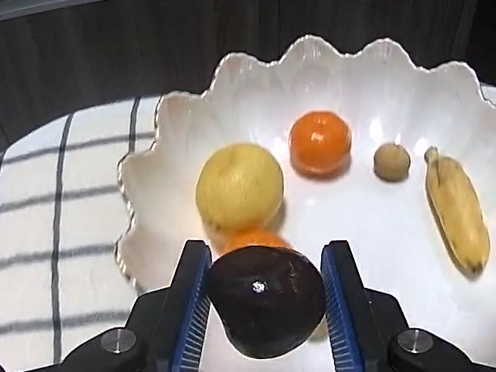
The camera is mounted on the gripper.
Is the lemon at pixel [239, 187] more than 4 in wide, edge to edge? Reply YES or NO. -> NO
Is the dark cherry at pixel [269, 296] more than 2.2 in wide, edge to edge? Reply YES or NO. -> NO
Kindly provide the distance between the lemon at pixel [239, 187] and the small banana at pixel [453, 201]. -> 14.4 cm
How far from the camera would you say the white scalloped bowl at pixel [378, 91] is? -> 36.2 cm
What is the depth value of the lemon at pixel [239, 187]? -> 27.2 cm
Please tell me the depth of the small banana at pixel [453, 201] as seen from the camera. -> 29.3 cm
